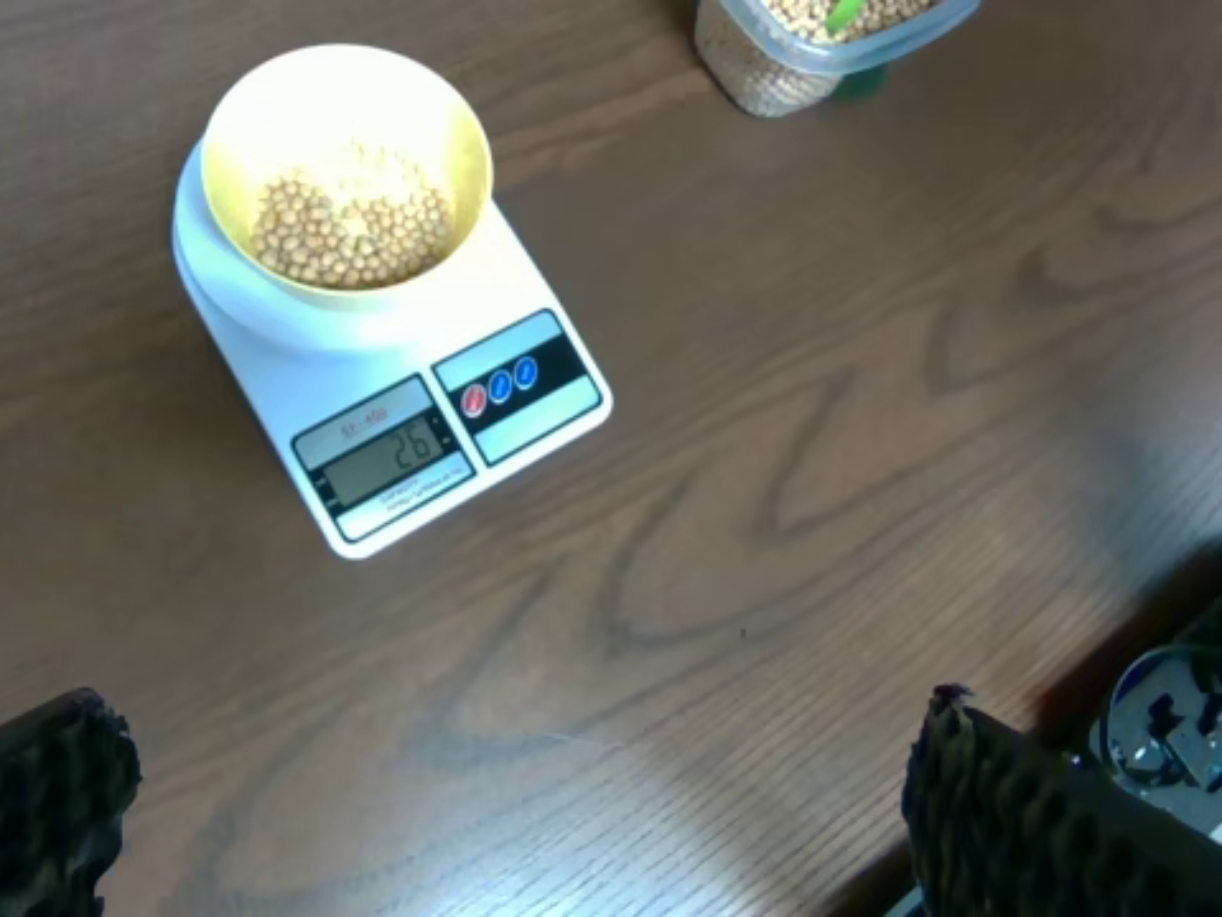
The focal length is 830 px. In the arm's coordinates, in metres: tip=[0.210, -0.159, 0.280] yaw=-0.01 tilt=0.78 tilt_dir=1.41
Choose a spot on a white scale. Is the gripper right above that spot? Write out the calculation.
White scale: pixel (416, 403)
Spot straight below the gripper: (427, 731)
Gap right in the image: about -0.012 m
Gap up in the image: about 0.144 m
Image right, in the arm's axes = (cos(yaw), sin(yaw)) = (cos(-0.01), sin(-0.01)) = (1.000, -0.010)
Image up, in the arm's axes = (-sin(yaw), cos(yaw)) = (0.010, 1.000)
Move = gap right * image right + gap up * image up = -0.012 * (1.000, -0.010) + 0.144 * (0.010, 1.000) = (-0.011, 0.144) m
New position = tip + move = (0.210, -0.159) + (-0.011, 0.144) = (0.199, -0.015) m
Distance to move = sqrt((-0.011)^2 + 0.144^2) = 0.144 m
Lined up (within 0.02 m)? 0.144 >= 0.02, so no
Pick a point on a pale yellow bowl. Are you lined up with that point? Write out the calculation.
Pale yellow bowl: pixel (332, 98)
Spot straight below the gripper: (427, 731)
Gap right in the image: about -0.058 m
Gap up in the image: about 0.269 m
Image right, in the arm's axes = (cos(yaw), sin(yaw)) = (cos(-0.01), sin(-0.01)) = (1.000, -0.010)
Image up, in the arm's axes = (-sin(yaw), cos(yaw)) = (0.010, 1.000)
Move = gap right * image right + gap up * image up = -0.058 * (1.000, -0.010) + 0.269 * (0.010, 1.000) = (-0.055, 0.270) m
New position = tip + move = (0.210, -0.159) + (-0.055, 0.270) = (0.155, 0.111) m
Distance to move = sqrt((-0.055)^2 + 0.270^2) = 0.276 m
Lined up (within 0.02 m)? 0.276 >= 0.02, so no
